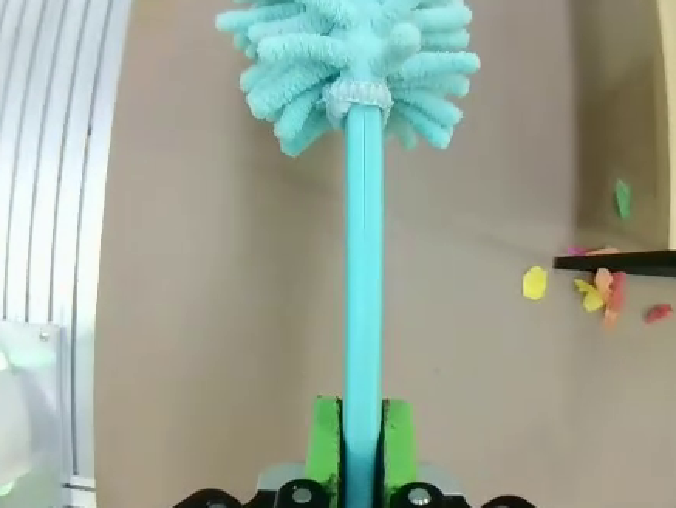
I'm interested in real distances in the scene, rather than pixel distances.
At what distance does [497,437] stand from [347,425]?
0.345 m

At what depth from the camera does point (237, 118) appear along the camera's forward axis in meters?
0.454

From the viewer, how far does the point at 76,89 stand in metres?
0.579

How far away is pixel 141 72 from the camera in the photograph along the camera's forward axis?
0.458 m

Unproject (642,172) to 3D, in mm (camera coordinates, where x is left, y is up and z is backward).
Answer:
(-267, 72, -443)

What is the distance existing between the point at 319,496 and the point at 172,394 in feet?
1.213

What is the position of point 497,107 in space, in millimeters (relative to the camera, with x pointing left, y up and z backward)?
(-133, 121, -447)

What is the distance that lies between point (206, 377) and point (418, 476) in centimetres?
35.4

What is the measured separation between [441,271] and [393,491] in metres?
0.340

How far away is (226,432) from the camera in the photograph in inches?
17.48

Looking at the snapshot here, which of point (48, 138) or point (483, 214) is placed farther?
point (48, 138)

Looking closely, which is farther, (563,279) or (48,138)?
(48,138)

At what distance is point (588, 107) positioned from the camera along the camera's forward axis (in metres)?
0.445

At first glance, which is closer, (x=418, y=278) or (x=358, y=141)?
(x=358, y=141)

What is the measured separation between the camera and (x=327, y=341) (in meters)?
0.444

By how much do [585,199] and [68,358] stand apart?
54.9cm

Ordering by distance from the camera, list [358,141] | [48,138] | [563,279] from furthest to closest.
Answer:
1. [48,138]
2. [563,279]
3. [358,141]

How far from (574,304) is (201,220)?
315 mm

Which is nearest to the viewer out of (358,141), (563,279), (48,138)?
(358,141)

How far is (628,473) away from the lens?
433 millimetres

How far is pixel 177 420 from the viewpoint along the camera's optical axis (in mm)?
446

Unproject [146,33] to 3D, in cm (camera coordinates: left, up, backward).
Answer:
(16.9, 19.8, -45.9)

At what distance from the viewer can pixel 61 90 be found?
22.79 inches
